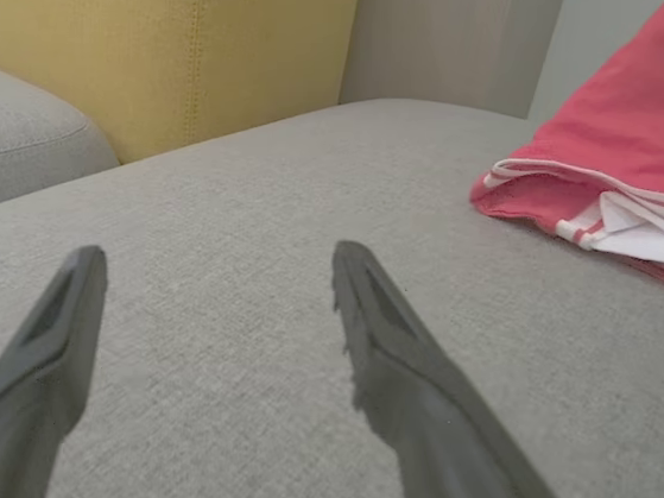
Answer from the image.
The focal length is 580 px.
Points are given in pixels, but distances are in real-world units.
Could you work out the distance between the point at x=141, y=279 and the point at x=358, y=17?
It comes to 24.1 inches.

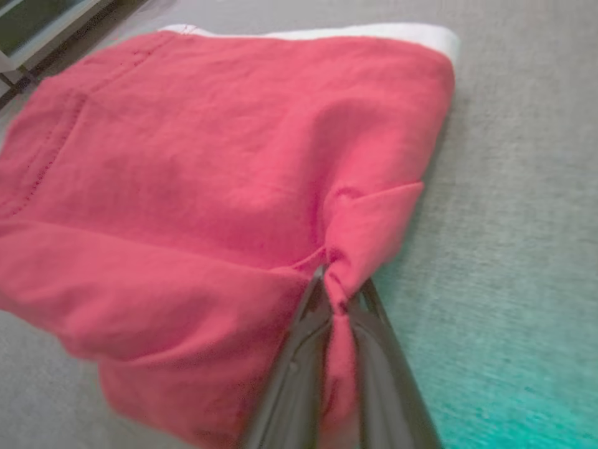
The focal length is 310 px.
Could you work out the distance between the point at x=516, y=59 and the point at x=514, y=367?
It comes to 5.4 inches.

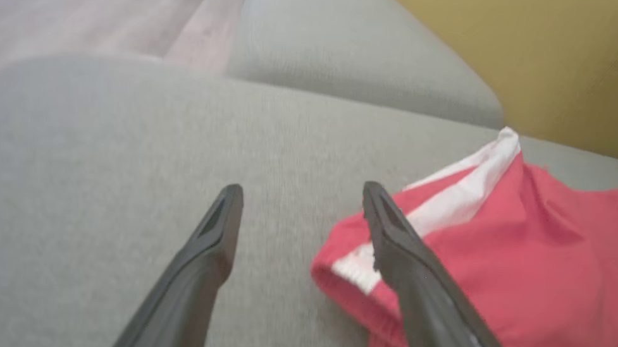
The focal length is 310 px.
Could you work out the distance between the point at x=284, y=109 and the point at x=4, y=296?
It comes to 9.7 inches.

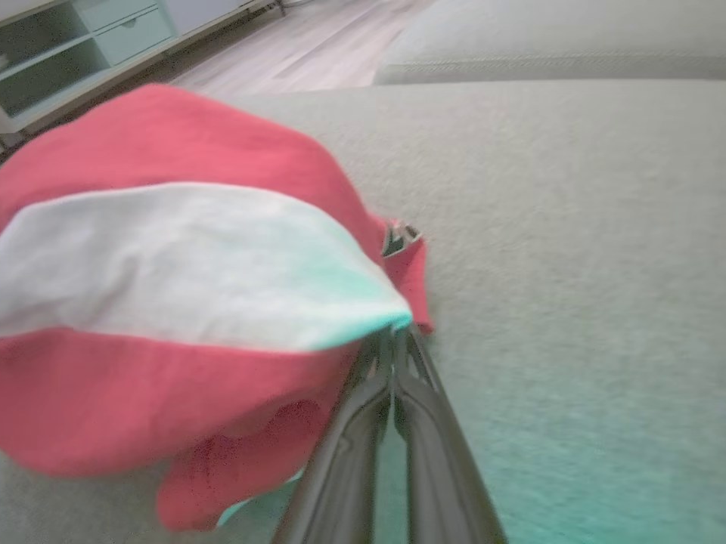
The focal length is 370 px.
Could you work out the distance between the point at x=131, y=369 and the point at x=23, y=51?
It comes to 93.1 inches.

